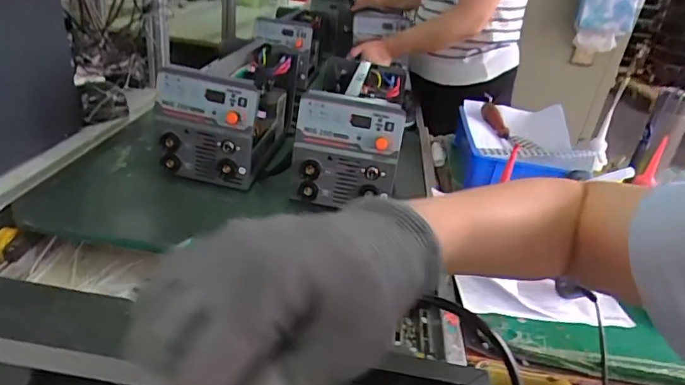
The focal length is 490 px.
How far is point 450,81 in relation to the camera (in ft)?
4.513

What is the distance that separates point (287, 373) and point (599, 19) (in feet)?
5.686

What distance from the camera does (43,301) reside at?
0.517 meters

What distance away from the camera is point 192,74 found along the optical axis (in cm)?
73.7

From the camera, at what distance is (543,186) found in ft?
1.117

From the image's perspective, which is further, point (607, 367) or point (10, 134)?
point (10, 134)

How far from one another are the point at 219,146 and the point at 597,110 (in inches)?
59.46

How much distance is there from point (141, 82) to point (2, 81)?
46.1 cm

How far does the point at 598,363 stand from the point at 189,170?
24.60 inches

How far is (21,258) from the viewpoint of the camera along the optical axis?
2.146 feet

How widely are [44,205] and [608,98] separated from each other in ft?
5.984

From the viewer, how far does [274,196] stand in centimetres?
80.8

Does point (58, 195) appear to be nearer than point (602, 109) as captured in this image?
Yes

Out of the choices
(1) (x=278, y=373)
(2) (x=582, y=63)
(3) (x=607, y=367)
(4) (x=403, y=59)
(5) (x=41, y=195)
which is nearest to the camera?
(1) (x=278, y=373)

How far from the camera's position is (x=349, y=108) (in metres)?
0.721

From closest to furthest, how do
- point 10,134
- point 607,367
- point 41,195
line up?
point 607,367 < point 41,195 < point 10,134

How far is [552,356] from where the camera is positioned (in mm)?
541

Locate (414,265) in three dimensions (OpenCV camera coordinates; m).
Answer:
(0.031, 0.031, 0.208)

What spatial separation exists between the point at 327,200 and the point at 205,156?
203mm

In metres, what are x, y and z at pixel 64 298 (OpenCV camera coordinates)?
(-0.301, 0.115, 0.524)

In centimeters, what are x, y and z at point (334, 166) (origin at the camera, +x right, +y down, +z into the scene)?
(-1.2, -3.9, 73.6)

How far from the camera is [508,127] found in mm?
1016

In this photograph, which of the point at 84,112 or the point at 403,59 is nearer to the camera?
the point at 84,112
